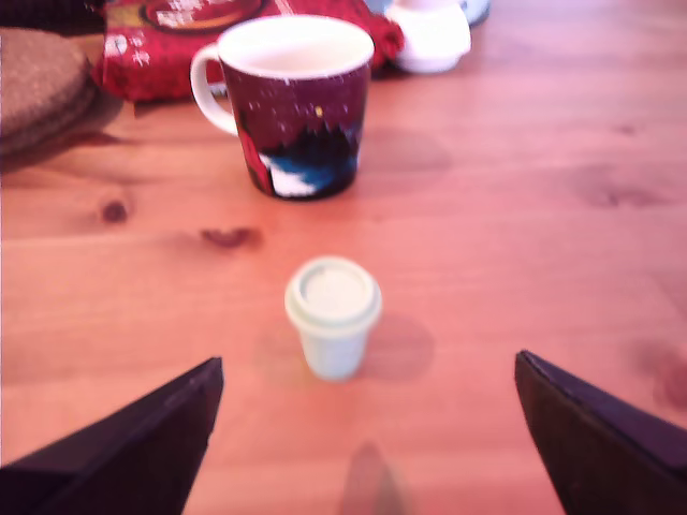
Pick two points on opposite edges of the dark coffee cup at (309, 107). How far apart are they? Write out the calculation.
Physical size ≈ 7.2 cm
Opposite edges: (232, 107), (365, 107)
Size in pixels = 365 - 232 = 133 px
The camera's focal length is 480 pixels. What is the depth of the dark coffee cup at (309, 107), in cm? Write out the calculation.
Depth = focal length × physical size / size in pixels = 480 × 7.2 / 133 = 26.0 cm
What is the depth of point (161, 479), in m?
0.097
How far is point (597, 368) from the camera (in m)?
0.211
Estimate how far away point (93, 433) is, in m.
0.088
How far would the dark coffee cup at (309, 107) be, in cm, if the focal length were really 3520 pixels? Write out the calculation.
Depth = focal length × physical size / size in pixels = 3520 × 7.2 / 133 = 190.6 cm
